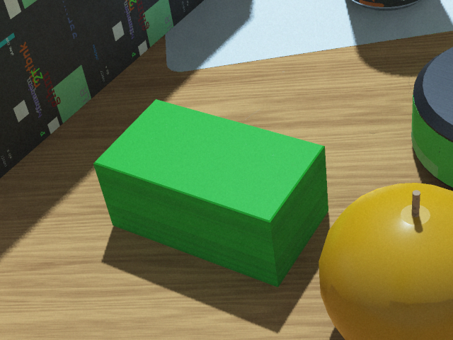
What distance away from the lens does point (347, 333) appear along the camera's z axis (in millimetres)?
278

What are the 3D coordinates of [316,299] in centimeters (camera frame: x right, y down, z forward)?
(3.6, 5.2, 32.6)

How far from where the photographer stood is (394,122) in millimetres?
400

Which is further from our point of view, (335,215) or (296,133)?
(296,133)

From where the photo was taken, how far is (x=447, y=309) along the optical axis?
25.8 cm

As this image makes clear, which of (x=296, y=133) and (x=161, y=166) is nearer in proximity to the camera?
(x=161, y=166)

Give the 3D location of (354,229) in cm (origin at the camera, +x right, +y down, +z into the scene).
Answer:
(4.3, 2.0, 27.5)

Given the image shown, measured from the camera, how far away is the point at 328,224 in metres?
0.35

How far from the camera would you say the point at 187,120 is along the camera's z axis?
358 mm

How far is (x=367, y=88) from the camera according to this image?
0.42m

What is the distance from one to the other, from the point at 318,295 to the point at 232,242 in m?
0.04

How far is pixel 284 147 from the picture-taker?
0.34 metres

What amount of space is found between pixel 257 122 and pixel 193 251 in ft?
0.30

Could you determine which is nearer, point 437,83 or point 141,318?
point 141,318

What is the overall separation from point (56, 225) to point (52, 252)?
0.02m

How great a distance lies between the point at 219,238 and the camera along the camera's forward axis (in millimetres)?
331

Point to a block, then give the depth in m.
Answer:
(216,189), 0.323 m

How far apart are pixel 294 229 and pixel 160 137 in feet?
0.23
